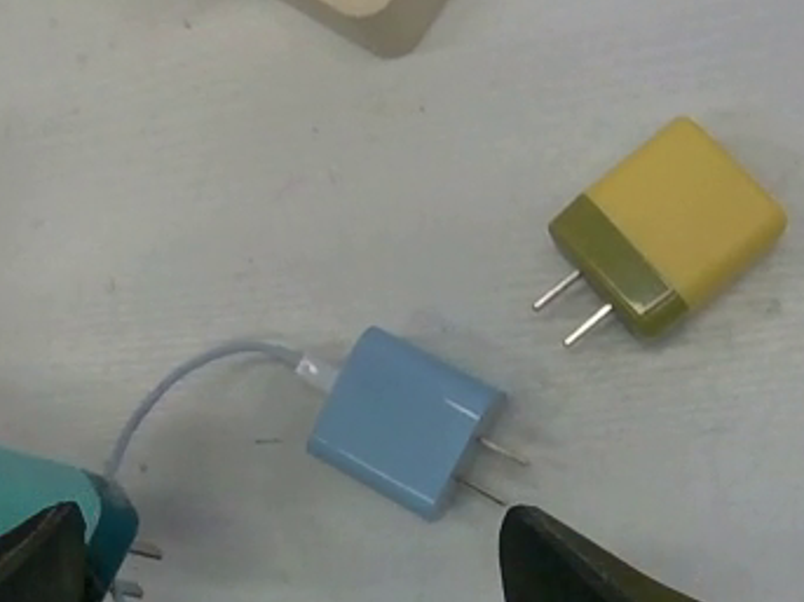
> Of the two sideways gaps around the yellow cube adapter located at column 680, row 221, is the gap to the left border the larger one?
yes
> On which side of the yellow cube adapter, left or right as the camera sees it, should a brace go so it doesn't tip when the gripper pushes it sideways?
right
